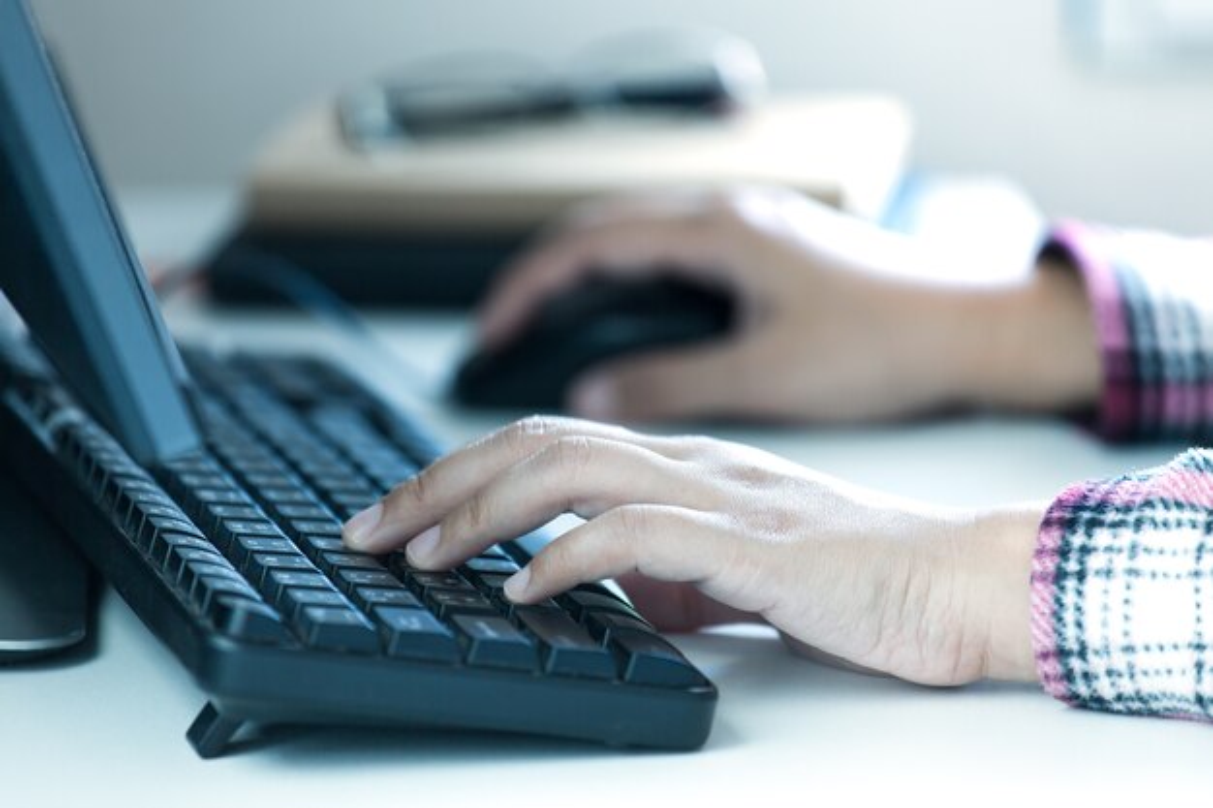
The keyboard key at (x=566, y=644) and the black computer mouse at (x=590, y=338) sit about 22 cm from each other.
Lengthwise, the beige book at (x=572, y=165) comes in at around 19 cm.
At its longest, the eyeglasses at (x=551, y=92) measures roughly 13 cm.
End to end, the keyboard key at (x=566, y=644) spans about 2 cm.
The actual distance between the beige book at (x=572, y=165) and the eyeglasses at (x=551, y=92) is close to 7 cm.
